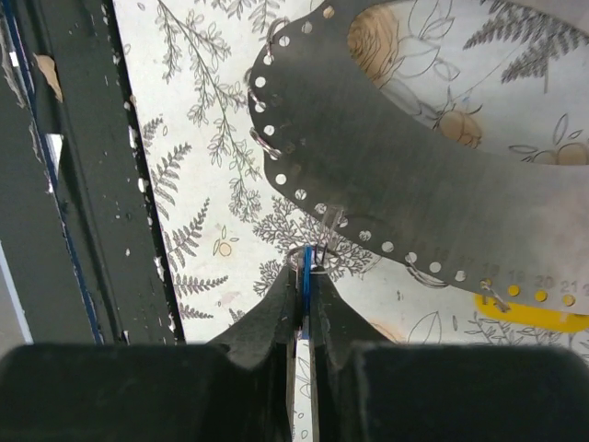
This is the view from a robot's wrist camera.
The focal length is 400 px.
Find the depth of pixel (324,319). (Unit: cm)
It's 9.2 centimetres away.
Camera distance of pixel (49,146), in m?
It's about 0.229 metres away.
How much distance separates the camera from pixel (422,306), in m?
Pixel (422,306) sits about 0.186 metres away.
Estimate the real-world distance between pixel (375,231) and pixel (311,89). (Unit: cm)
Around 6.8 centimetres, point to point.
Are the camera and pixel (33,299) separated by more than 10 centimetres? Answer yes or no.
Yes.
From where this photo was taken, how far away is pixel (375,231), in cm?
Roughly 17.8 centimetres from the viewpoint.
